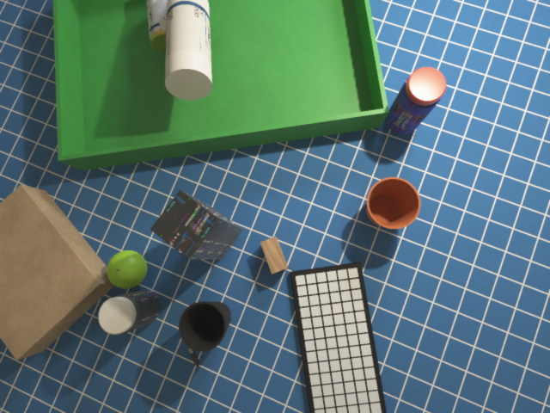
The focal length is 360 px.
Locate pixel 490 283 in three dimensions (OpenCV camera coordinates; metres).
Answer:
(0.382, 0.137, 0.645)

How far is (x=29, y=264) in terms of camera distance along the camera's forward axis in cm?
65.0

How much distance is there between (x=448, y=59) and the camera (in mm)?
710

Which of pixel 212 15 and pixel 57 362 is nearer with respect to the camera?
pixel 57 362

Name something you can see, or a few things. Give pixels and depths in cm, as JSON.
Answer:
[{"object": "block", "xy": [274, 255], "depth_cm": 64.1}, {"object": "cup", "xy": [393, 203], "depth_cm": 67.5}, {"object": "box", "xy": [43, 272], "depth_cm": 64.6}]

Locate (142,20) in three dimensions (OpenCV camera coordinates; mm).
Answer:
(-283, -396, 773)

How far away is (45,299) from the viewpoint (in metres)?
0.638

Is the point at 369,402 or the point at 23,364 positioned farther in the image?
the point at 23,364

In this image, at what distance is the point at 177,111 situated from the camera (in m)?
0.737

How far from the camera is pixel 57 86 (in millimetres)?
686

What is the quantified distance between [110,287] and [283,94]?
0.502 metres

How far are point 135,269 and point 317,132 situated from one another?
0.416 metres

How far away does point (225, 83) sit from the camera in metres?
0.737

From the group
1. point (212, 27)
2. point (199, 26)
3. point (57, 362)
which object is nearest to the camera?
point (199, 26)

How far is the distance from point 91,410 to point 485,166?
0.856 meters

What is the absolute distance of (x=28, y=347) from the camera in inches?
24.75

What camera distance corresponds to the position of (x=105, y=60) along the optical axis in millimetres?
767

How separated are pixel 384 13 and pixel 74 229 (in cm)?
75.3
